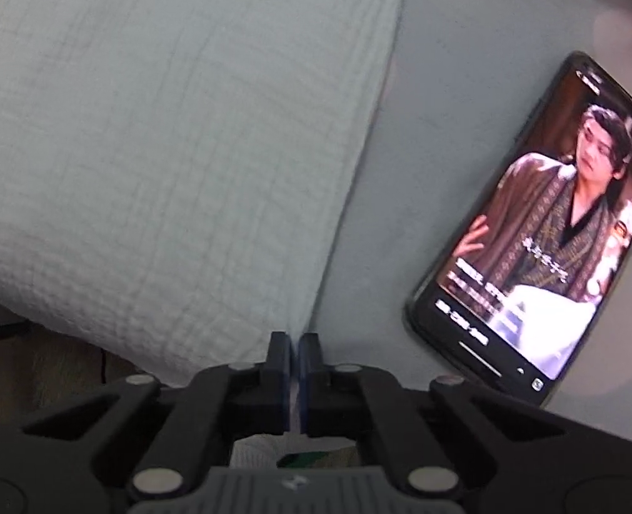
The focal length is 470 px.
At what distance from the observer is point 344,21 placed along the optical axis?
191 mm

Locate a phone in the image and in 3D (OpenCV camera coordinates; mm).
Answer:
(542, 237), at (93, -7, 177)

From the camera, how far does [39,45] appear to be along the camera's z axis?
0.591ft

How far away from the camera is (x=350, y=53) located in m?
0.188

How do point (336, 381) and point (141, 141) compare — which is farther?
point (141, 141)

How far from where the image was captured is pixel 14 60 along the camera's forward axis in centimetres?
17.9

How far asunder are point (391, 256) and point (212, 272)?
0.224 ft

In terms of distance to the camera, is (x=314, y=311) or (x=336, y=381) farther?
(x=314, y=311)

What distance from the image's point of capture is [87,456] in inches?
2.23

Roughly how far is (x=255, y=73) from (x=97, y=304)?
11.7cm

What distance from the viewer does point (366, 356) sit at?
176 mm

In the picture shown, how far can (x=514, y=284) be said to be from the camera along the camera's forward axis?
174 millimetres

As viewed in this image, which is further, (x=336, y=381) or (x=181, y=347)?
(x=181, y=347)

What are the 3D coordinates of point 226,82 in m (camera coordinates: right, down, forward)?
(-0.037, -0.073, 0.184)

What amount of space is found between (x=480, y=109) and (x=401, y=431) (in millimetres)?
160

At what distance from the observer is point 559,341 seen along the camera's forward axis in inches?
6.78

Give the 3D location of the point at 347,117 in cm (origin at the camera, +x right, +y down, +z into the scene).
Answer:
(1.3, -5.6, 18.4)

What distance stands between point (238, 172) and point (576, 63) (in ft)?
0.556
